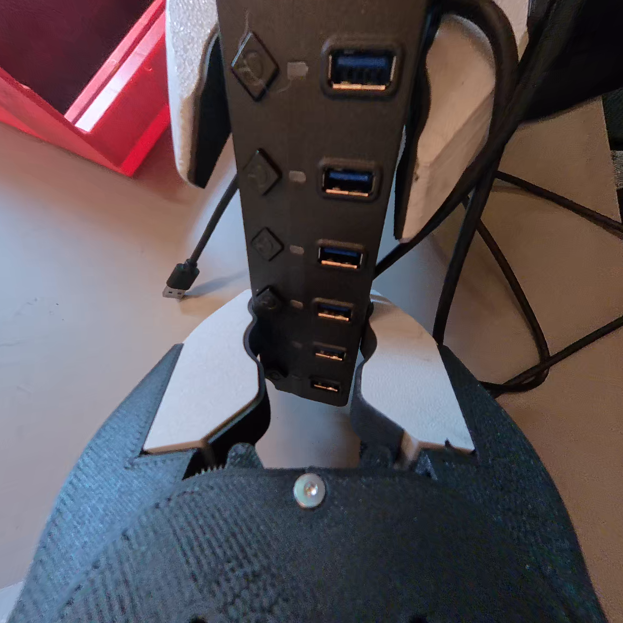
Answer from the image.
(1) Tell me the distance from the viewpoint to the black hub @ <313, 189>.
Solution: 74 millimeters.
(2) Answer this for the image: the spot at pixel <576, 290> closer to the camera than the spot at pixel <360, 110>?
Solution: No.
(3) the depth at the spot at pixel <162, 473>?
Solution: 56 millimeters.
(4) What distance separates the spot at pixel <162, 473> from the black hub @ <313, 189>?
Solution: 78 millimeters.
